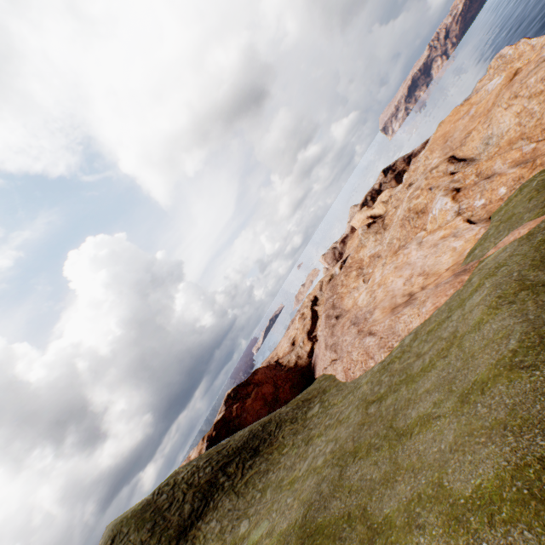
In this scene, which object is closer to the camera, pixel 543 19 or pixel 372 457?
pixel 372 457

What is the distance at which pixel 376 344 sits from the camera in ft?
61.6

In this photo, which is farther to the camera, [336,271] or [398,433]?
[336,271]

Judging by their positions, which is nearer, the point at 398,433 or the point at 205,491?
the point at 398,433

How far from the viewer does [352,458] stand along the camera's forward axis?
1076cm

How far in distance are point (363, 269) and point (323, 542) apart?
1384 inches

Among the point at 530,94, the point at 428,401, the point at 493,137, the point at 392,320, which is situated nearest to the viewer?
the point at 428,401

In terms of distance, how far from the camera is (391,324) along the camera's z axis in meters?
18.4

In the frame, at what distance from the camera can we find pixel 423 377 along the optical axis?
11.0m

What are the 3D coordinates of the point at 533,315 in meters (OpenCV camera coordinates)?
(7.19, 1.18, 7.50)

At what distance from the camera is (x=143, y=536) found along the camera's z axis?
1836 centimetres

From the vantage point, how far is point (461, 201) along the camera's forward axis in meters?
21.4

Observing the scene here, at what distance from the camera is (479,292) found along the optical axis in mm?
11219

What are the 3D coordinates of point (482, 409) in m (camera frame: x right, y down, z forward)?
(5.05, 3.29, 6.55)

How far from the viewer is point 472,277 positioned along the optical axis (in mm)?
13539

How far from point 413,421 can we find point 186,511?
17920 millimetres

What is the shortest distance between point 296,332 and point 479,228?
4715cm

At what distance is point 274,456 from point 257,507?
4015mm

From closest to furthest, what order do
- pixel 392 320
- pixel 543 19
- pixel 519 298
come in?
pixel 519 298 < pixel 392 320 < pixel 543 19

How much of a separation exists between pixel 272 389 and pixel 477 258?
32.7 metres

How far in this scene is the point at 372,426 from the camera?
11.6m

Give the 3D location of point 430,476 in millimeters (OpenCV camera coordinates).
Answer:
(3829, 4944, 6605)

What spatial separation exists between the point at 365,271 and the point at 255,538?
31.7m
